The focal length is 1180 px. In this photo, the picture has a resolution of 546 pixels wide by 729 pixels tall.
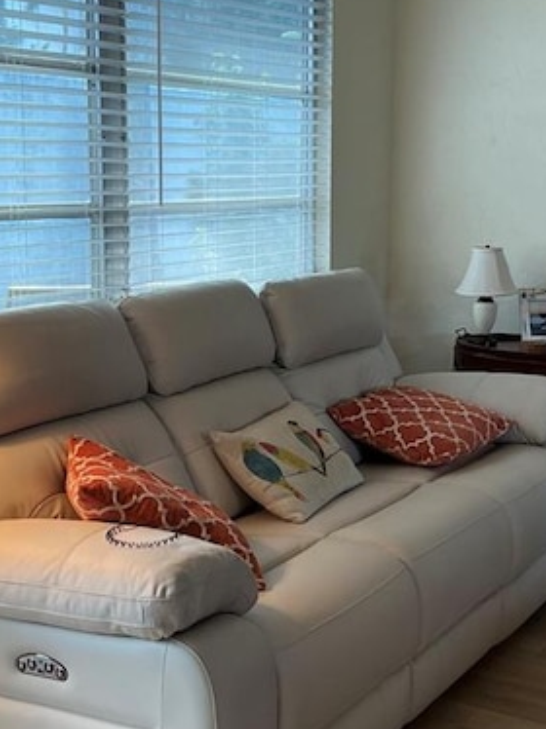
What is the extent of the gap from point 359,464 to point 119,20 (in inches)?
57.7

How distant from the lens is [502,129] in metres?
4.49

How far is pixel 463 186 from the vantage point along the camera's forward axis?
460cm

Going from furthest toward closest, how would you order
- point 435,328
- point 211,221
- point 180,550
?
1. point 435,328
2. point 211,221
3. point 180,550

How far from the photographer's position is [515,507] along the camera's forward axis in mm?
3159

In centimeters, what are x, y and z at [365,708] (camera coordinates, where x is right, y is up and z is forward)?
(19, -72, 249)

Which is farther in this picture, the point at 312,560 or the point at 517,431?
the point at 517,431

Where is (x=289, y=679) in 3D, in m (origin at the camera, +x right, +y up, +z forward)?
(0.03, -0.58, 2.21)

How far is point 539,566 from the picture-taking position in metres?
3.35

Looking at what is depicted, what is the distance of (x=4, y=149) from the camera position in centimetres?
306

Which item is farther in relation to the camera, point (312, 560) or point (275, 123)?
point (275, 123)

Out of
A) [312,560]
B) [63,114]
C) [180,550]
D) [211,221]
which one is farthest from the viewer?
[211,221]

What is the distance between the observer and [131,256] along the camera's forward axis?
3.52m

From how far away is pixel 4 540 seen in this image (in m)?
2.25

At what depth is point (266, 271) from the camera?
4174 millimetres

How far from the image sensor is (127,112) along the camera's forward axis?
11.3ft

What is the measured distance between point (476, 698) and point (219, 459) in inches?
35.3

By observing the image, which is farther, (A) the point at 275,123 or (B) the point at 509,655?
(A) the point at 275,123

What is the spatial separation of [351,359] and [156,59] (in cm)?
111

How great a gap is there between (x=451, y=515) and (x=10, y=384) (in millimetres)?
1125

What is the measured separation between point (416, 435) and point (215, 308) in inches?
26.6

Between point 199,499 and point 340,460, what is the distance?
2.38 feet

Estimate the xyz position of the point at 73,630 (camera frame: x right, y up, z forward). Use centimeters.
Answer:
(-36, -47, 212)
